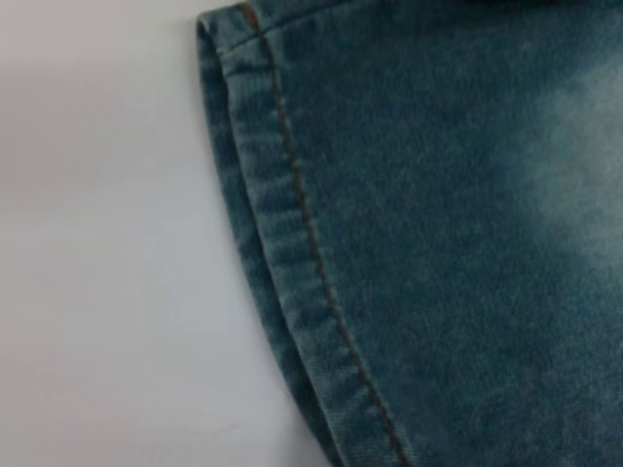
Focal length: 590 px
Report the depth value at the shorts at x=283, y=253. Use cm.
19.3 centimeters
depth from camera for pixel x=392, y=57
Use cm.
19.3 centimeters
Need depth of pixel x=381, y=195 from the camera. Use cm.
19.3 centimeters
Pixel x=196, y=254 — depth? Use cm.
19.6 centimeters
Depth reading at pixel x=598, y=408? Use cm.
18.6 centimeters
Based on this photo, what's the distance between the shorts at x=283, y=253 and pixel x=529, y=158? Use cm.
8.5 centimeters
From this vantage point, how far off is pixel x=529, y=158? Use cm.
19.3 centimeters
